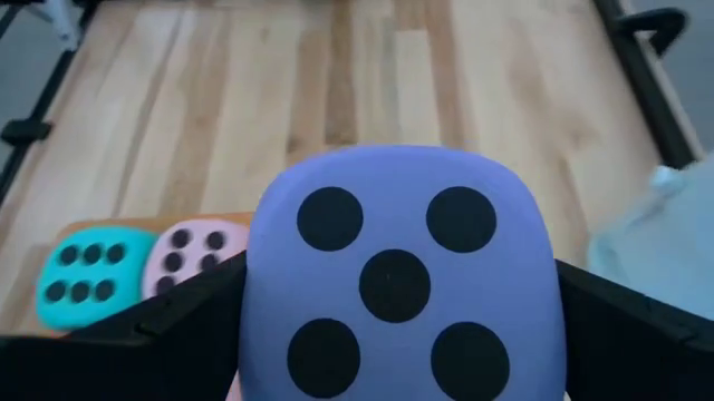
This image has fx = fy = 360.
(1) From the tips of the fingers, how far is it to the teal die?
Solution: About 10.9 inches
